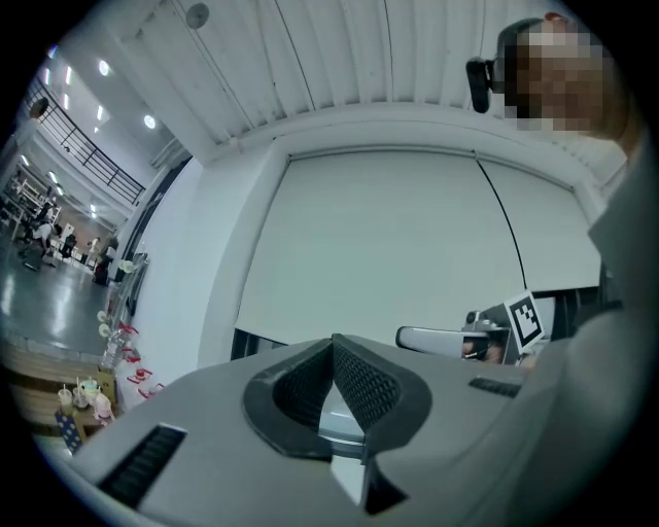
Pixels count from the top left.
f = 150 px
<question>At what distance from the camera does the spot at pixel (x=382, y=137) appear (m)?</question>
<answer>About 1.002 m.</answer>
<question>Give me the range from the camera to the spot at pixel (x=206, y=186). Measure in m.</question>
<answer>I'd say 1.183 m.</answer>
<question>dist the spot at pixel (x=279, y=154) to the spot at pixel (x=441, y=295) (m)?</question>
<answer>I'd say 1.548 m.</answer>
